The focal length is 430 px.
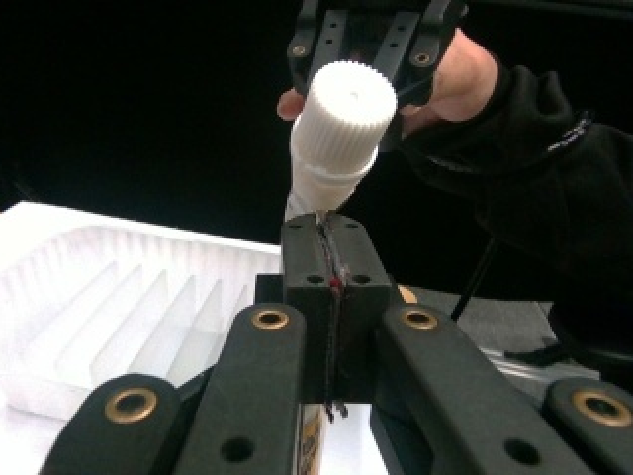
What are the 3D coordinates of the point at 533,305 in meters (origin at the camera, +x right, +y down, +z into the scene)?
(0.790, 0.251, 1.645)

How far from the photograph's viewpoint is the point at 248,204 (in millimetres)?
1199

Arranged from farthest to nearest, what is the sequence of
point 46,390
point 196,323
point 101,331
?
point 196,323 → point 101,331 → point 46,390

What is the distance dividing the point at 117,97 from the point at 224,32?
35.3 centimetres

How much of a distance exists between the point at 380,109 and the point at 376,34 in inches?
5.17

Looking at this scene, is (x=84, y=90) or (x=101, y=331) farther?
(x=84, y=90)

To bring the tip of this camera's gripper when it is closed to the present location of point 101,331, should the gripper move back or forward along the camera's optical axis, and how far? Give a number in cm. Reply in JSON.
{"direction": "forward", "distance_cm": 19.2}

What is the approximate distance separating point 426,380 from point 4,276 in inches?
13.34

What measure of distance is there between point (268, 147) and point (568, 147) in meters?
0.887

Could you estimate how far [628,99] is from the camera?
3.308 ft

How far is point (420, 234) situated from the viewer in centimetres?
127.4

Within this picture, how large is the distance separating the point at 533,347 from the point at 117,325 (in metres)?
1.424

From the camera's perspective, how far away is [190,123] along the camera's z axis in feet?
3.650

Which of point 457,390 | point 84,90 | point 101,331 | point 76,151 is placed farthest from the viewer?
point 76,151

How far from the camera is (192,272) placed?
382 mm

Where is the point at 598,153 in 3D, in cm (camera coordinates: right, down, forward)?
(18.1, -5.4, 29.2)

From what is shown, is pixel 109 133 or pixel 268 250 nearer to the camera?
pixel 268 250

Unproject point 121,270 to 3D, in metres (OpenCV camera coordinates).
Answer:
(-0.182, 0.031, 0.386)

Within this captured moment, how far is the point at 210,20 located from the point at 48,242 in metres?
0.828

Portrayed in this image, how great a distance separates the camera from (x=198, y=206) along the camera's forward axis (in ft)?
4.039

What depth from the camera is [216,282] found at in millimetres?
376

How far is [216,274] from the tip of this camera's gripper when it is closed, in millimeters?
283

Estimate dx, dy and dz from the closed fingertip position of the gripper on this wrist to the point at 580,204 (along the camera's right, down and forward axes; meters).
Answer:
(0.177, -0.030, 0.190)

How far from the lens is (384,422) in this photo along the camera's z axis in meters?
0.077

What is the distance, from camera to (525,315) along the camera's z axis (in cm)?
158.8

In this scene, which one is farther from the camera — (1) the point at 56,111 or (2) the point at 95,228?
(1) the point at 56,111

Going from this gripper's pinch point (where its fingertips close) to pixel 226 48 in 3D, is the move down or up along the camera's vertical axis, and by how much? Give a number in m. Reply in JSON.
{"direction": "up", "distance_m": 0.461}
